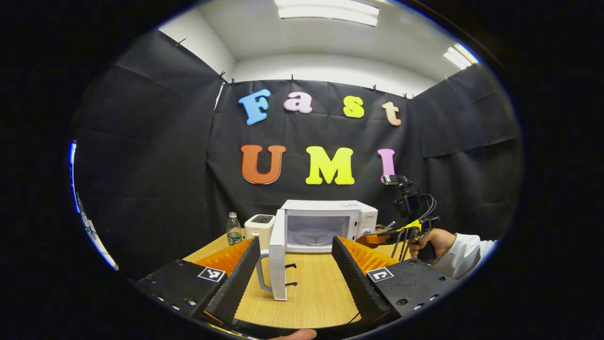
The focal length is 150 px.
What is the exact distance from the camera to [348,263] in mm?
96

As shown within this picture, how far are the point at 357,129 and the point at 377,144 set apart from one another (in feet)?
0.645

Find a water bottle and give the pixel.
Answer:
[233, 229]

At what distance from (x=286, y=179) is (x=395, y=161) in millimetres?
814

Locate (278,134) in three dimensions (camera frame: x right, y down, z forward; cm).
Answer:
(-14.0, -29.9, 101.0)

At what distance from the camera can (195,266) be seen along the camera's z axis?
6.5 cm

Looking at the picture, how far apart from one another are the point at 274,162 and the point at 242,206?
1.281 ft

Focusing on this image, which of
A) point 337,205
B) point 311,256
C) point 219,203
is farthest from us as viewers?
point 219,203

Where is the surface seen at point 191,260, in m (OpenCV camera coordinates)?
(-0.395, 0.365, 0.353)

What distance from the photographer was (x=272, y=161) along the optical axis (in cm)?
97.9

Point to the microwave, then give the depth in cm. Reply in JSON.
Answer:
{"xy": [330, 213], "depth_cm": 53.1}

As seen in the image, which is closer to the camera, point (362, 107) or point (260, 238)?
point (260, 238)

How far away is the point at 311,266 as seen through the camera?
438mm

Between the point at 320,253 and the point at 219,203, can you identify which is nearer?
the point at 320,253

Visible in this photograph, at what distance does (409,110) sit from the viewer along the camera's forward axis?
100.4 centimetres

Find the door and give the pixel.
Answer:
[279,255]

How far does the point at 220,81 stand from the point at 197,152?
2.399 feet

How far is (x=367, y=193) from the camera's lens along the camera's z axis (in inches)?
37.00

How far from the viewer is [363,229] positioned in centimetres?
51.6

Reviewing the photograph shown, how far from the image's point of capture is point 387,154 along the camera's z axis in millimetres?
965

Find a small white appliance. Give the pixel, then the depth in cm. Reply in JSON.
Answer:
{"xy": [260, 225], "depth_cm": 54.9}
